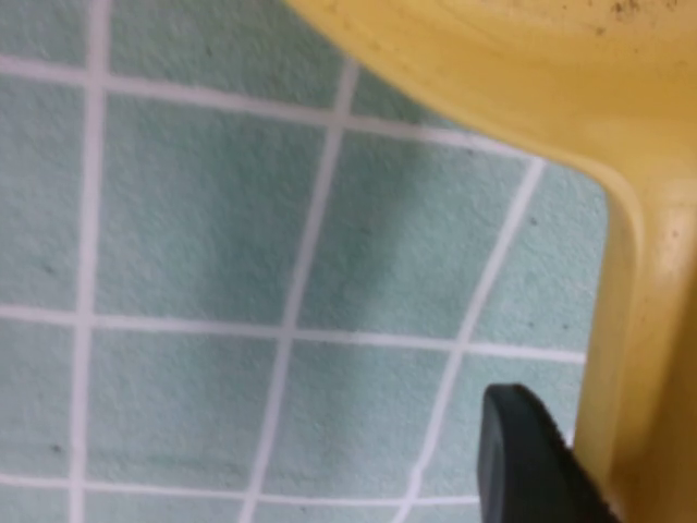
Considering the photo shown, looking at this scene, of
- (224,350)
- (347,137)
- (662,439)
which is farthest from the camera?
(224,350)

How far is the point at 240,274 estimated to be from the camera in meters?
0.13

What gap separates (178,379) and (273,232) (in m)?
0.04

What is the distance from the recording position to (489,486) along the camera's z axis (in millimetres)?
80

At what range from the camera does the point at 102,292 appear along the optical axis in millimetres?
129

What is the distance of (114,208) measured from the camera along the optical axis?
12.0 cm

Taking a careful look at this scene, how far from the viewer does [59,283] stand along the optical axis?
12.7 centimetres

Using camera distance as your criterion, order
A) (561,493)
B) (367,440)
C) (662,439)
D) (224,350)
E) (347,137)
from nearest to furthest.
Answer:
(561,493)
(662,439)
(347,137)
(224,350)
(367,440)

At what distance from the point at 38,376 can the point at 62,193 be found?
1.73 inches

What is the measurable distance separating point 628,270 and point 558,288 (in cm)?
5.2

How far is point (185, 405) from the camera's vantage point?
5.85 inches

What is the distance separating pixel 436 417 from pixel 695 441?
7.2 cm

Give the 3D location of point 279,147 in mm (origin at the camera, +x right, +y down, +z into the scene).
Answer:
(-12, -22, 118)

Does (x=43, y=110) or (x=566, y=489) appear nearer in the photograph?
(x=566, y=489)

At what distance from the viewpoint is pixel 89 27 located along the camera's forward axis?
0.10 m

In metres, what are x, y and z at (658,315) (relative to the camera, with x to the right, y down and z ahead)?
(0.044, 0.006, 0.093)

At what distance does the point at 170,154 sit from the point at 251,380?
0.06m

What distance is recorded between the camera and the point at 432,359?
151 millimetres

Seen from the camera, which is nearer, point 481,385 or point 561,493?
point 561,493

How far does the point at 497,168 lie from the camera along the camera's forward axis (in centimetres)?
12.6

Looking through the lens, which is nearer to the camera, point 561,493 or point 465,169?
point 561,493

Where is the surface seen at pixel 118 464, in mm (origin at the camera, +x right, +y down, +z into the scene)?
(-53, 46, 156)
